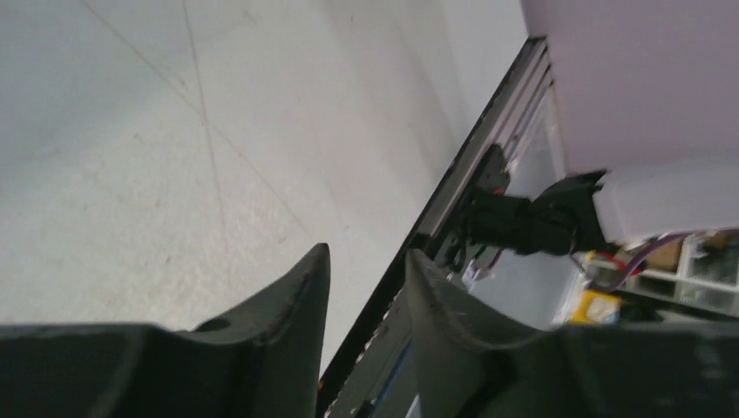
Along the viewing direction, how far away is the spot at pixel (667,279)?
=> 351.3 cm
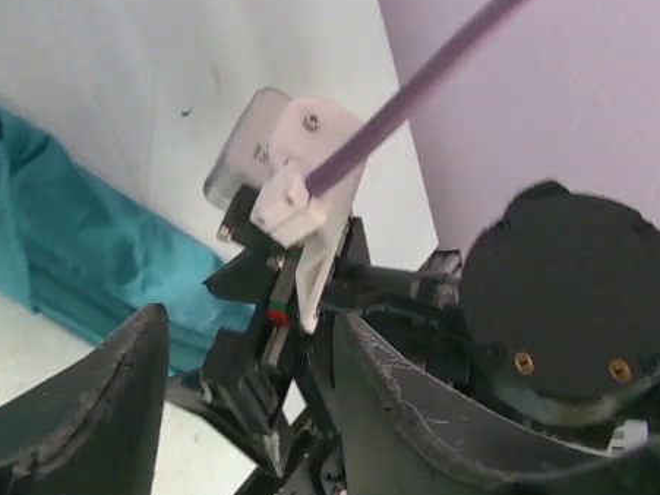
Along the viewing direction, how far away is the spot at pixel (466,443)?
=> 7.5 cm
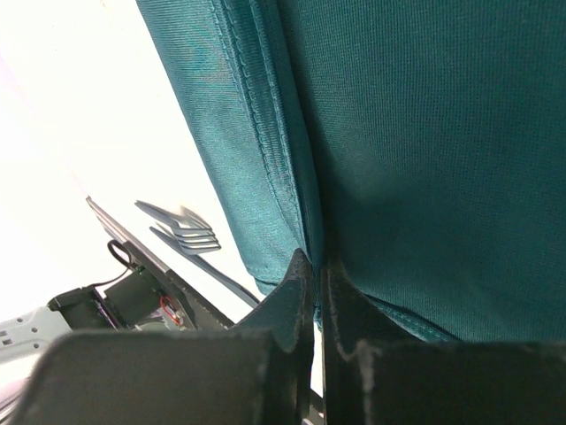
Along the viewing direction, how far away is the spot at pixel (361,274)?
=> 13.8 cm
